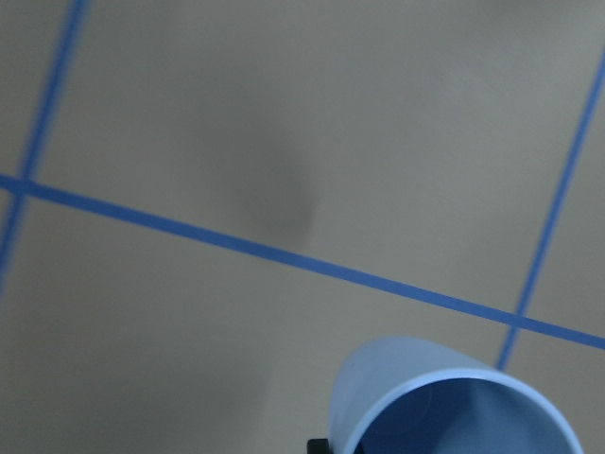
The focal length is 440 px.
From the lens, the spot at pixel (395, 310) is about 35.7cm away.
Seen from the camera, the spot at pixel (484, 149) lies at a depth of 35.4cm.
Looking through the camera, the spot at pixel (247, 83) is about 31.4cm away.
